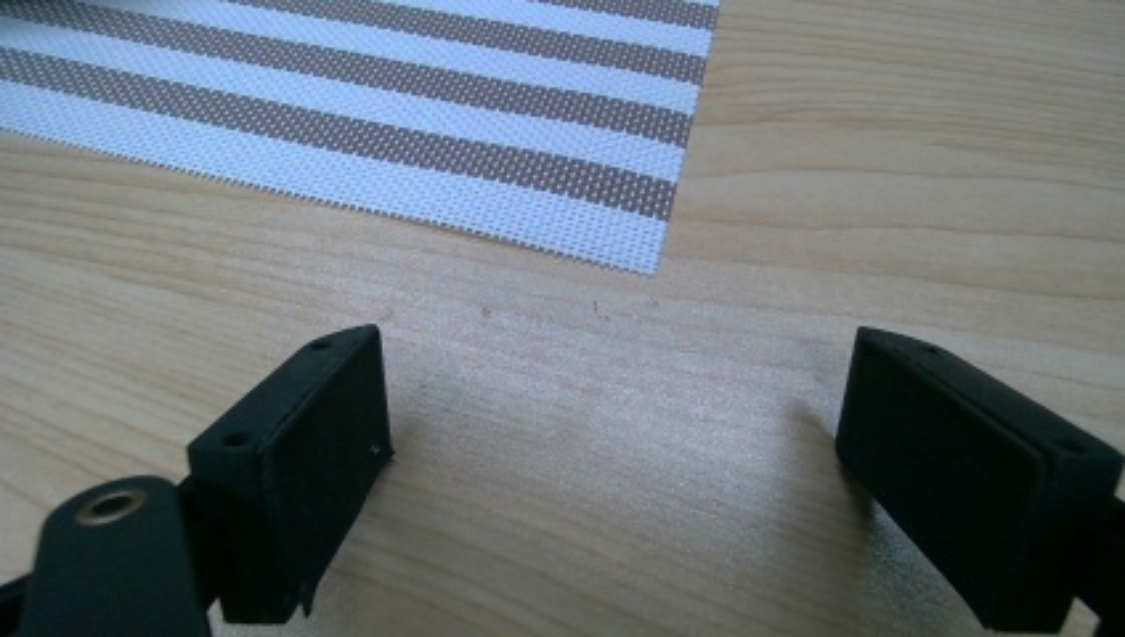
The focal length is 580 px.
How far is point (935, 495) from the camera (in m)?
0.07
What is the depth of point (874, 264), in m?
0.12
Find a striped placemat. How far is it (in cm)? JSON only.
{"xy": [478, 115], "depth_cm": 14.2}
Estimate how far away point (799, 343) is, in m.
0.11
